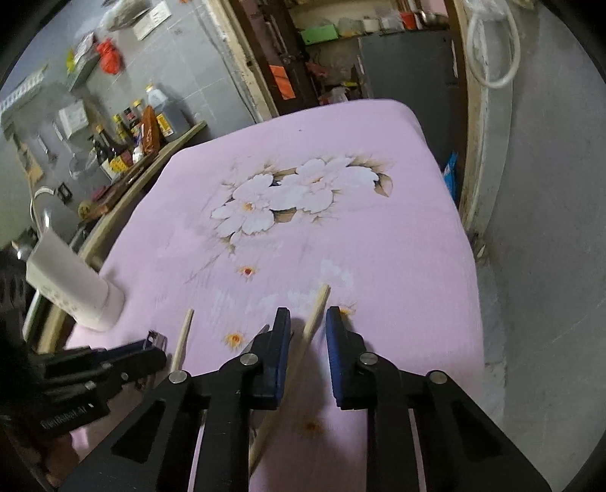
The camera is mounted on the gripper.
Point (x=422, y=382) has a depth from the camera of 6.6 cm.
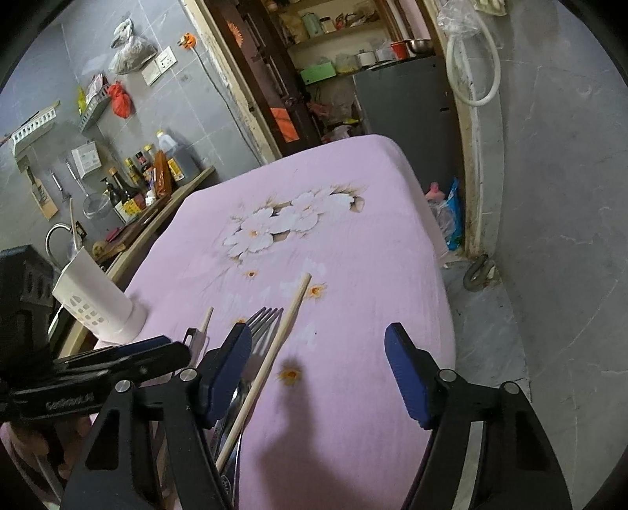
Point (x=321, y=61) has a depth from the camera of 140.8 cm.
